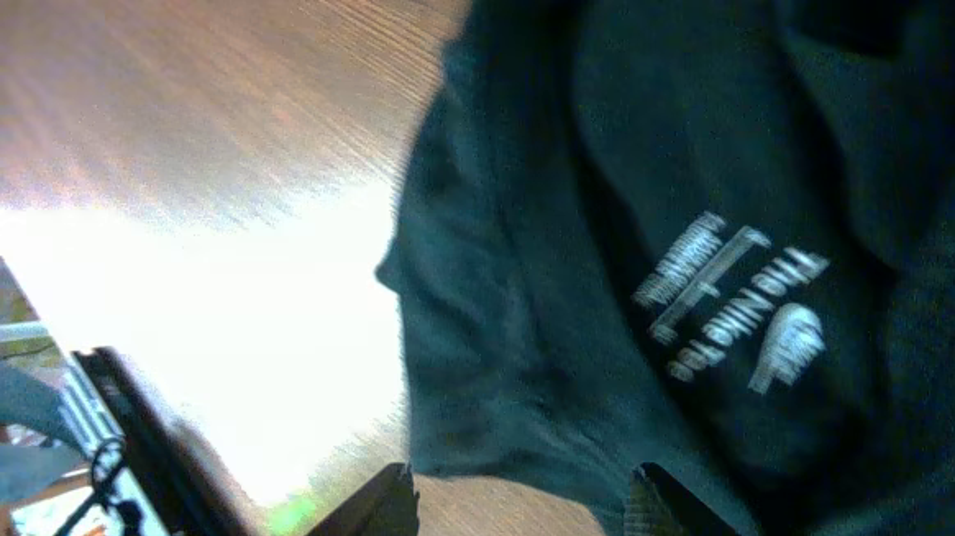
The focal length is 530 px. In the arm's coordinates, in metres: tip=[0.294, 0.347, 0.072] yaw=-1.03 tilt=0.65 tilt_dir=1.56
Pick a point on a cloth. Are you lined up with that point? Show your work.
Cloth: at (716, 269)
Spot straight below the gripper: (625, 413)
Error right in the image ~ 0.019 m
Error up in the image ~ 0.038 m
Image right, in the arm's axes = (cos(yaw), sin(yaw)) = (cos(-1.03), sin(-1.03)) = (0.515, -0.857)
Image up, in the arm's axes = (-sin(yaw), cos(yaw)) = (0.857, 0.515)
Move = error right * image right + error up * image up = 0.019 * (0.515, -0.857) + 0.038 * (0.857, 0.515) = (0.042, 0.003) m
Goal = tip + move = (0.294, 0.347) + (0.042, 0.003) = (0.336, 0.350) m
Distance to move = sqrt(0.042**2 + 0.003**2) = 0.042 m
Lined up (within 0.02 m)? 0.042 >= 0.02, so no
